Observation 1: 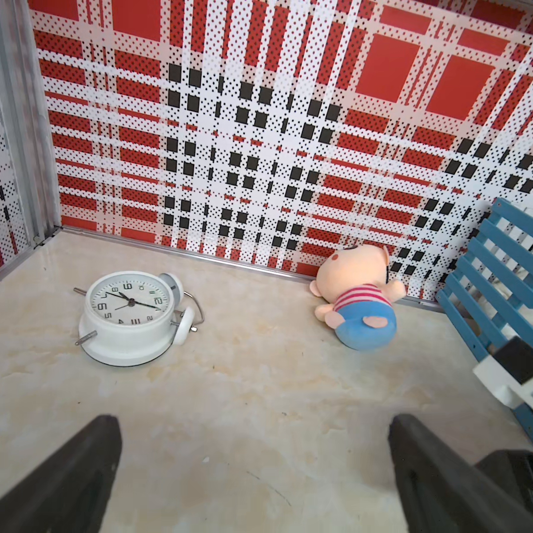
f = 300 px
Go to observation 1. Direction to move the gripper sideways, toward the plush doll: right.
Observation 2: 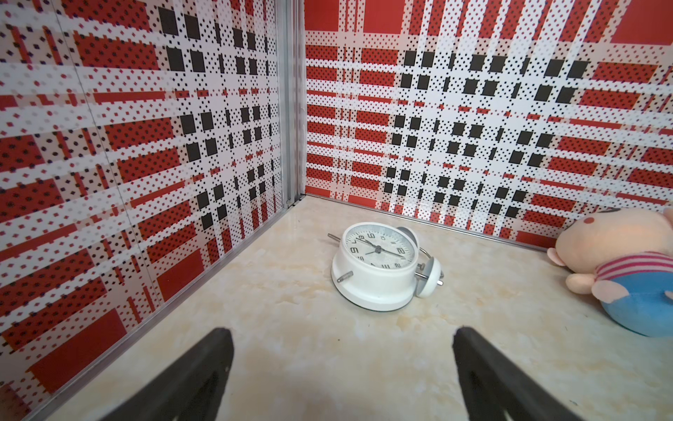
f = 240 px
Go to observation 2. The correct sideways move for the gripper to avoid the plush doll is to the left.
